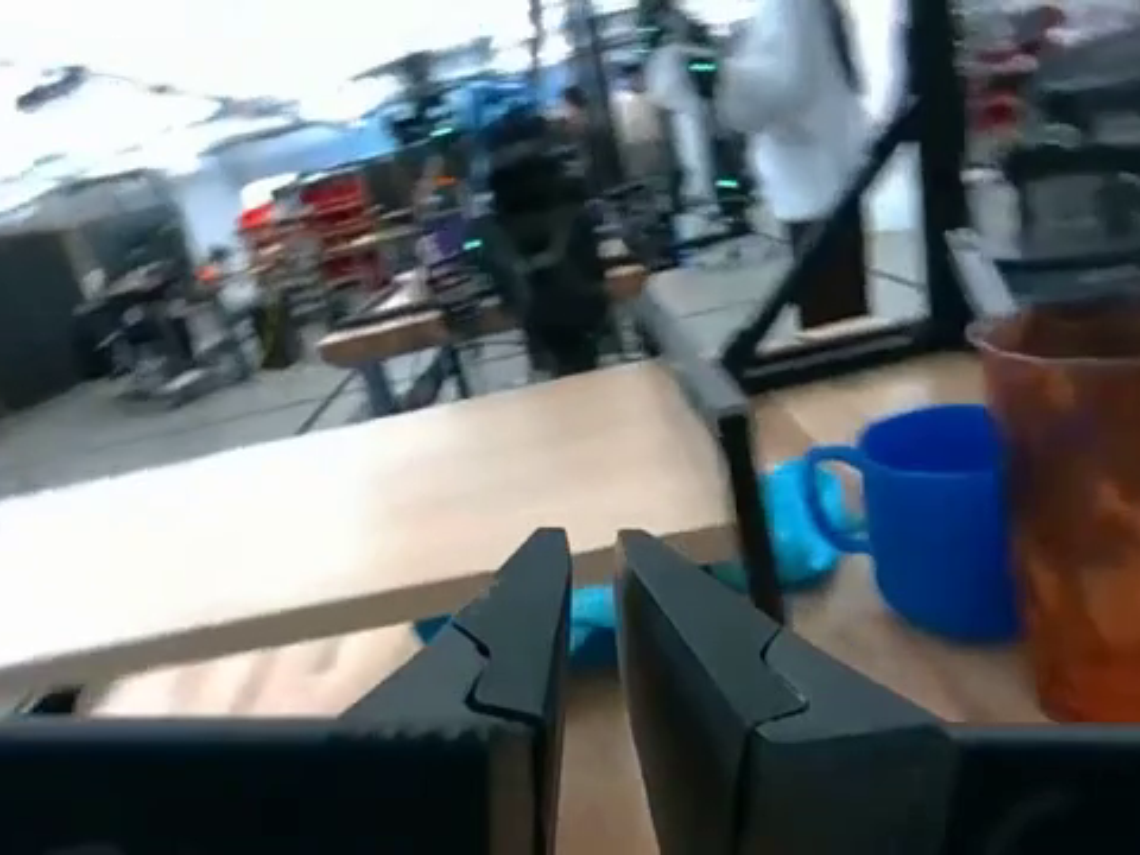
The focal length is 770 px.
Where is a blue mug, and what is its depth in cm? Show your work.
Pixel: (925, 454)
Edge pixels: (897, 415), (917, 625)
Size in the image = sqrt((917 - 897)**2 + (625 - 415)**2) = 211 px
True size ~ 10.9 cm
Distance from the camera = focal length * true size / size in the image = 770 * 10.9 / 211 = 39.8 cm
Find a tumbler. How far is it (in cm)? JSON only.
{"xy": [1136, 376], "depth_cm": 22.2}
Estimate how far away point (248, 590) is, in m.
0.248
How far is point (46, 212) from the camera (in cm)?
463.6
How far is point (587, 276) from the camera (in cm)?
58.1
